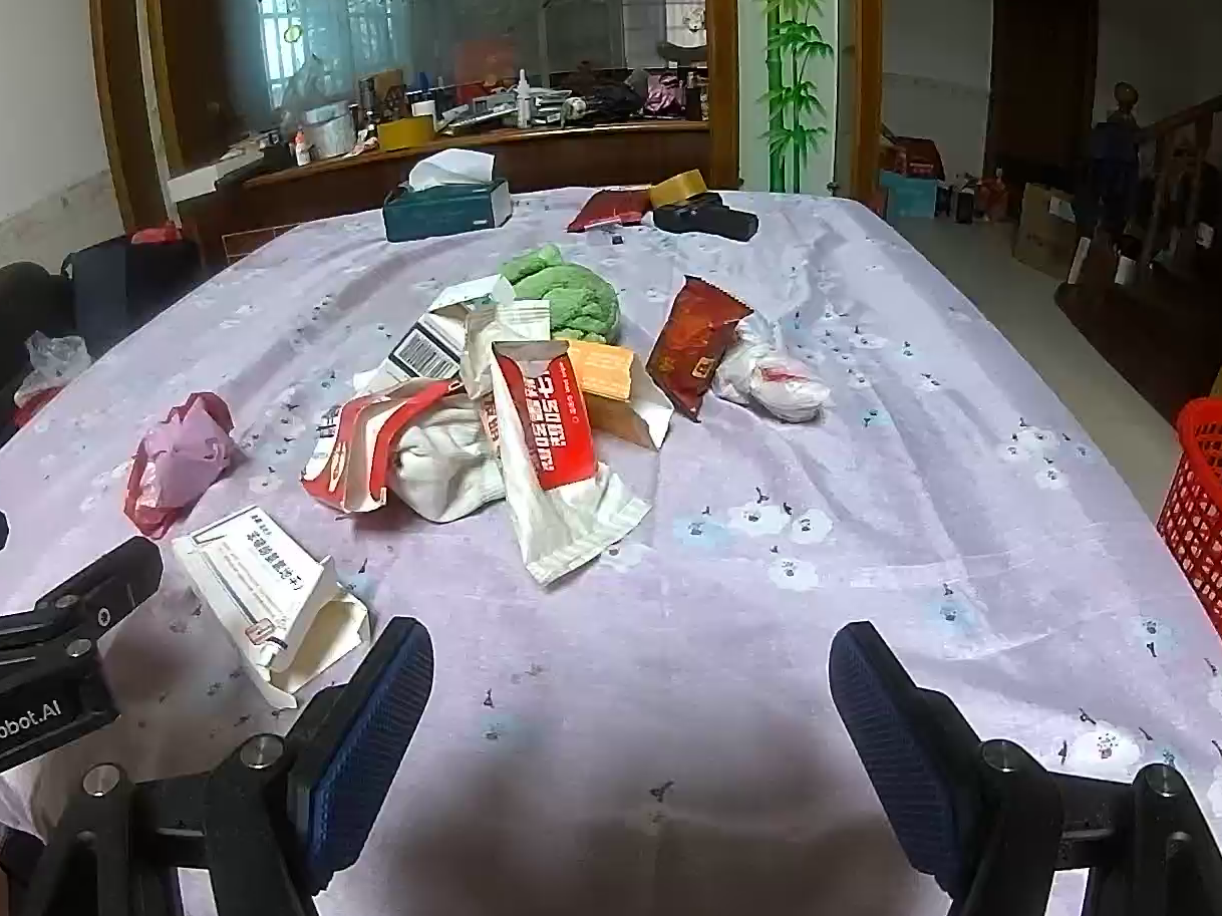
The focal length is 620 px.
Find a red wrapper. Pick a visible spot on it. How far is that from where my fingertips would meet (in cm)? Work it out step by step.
Where the fingertips would meet: at (634, 631), depth ≈ 12.9 cm
Red wrapper: at (538, 371), depth ≈ 25.1 cm
Forward = object depth - fingertip depth = 25.1 - 12.9 = 12.2 cm
Right of the fingertips ≈ -3.9 cm
Down from the fingertips ≈ -7.3 cm
Total distance = sqrt(forward^2 + right^2 + down^2) = sqrt(12.2^2 + (-3.9)^2 + (-7.3)^2) = 14.7 cm
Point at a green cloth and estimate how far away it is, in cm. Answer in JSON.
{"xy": [582, 299], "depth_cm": 36.2}
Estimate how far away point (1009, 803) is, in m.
0.059
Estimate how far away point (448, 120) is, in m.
1.004
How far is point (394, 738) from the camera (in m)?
0.089
